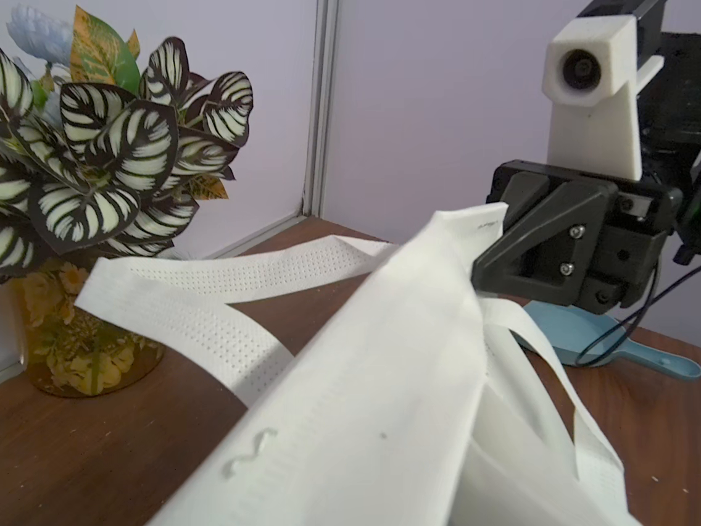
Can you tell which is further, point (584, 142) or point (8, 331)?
point (8, 331)

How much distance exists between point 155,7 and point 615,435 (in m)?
0.647

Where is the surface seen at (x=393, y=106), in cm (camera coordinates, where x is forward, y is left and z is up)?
(76.1, -6.7, 24.1)

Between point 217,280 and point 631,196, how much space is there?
0.720ft

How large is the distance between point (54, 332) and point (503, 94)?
64.9cm

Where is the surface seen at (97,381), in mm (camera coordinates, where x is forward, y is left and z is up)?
(373, 250, -110)

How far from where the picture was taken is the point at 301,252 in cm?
18.8

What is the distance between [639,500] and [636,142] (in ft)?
1.002

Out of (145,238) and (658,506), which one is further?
(658,506)

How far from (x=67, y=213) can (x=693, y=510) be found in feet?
1.745

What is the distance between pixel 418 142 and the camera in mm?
757

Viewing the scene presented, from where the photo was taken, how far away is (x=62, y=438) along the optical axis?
33.3 cm

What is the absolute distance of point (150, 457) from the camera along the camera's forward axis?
33.1 cm

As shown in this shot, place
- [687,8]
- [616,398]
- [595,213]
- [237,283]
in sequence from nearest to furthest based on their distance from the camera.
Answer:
[237,283] < [595,213] < [616,398] < [687,8]

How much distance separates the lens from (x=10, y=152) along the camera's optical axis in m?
0.203

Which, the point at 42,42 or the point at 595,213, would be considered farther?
the point at 42,42

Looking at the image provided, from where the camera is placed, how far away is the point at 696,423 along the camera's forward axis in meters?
0.470

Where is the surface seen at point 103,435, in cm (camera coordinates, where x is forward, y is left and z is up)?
(34.1, 22.7, -14.8)

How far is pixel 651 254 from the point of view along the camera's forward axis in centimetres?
25.0

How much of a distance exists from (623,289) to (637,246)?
0.084 ft

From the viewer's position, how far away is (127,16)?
450 millimetres

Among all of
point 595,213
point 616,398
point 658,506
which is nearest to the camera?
point 595,213

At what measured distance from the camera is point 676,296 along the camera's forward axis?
0.646m
